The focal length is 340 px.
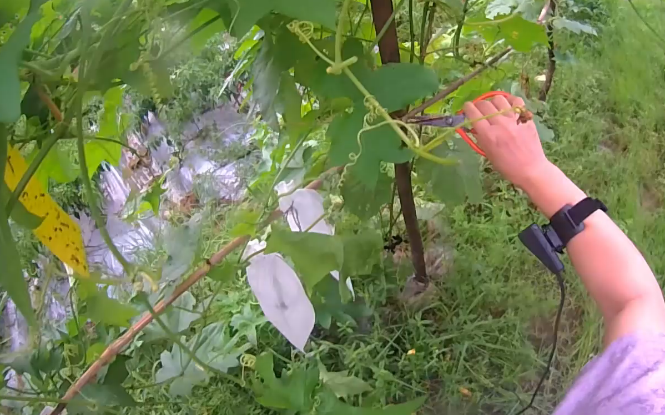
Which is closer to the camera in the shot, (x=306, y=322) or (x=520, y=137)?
(x=520, y=137)

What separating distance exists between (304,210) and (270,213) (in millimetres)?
57

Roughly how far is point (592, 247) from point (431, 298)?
1118 millimetres

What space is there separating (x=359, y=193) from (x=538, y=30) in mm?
707

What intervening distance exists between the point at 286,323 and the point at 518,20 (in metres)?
0.928

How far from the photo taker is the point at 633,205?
4.264 feet

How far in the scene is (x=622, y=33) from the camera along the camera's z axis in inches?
97.49

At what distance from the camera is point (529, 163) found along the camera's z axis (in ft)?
1.140

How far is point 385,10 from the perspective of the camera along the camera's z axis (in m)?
0.517

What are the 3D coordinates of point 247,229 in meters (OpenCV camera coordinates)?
(-0.137, 0.035, 0.537)

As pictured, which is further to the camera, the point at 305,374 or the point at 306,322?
the point at 306,322

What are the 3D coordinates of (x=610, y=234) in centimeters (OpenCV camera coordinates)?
(29.2, 3.4, 27.5)

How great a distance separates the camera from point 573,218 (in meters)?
0.306

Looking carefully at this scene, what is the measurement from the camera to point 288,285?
0.631 m

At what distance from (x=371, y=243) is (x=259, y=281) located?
0.227m

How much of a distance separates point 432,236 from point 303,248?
1117 millimetres

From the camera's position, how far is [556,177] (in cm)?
33.8

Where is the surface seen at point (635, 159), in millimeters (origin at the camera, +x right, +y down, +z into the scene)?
(1808, -278, 1452)

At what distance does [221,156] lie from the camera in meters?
2.299

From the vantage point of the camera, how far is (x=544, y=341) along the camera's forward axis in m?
1.162
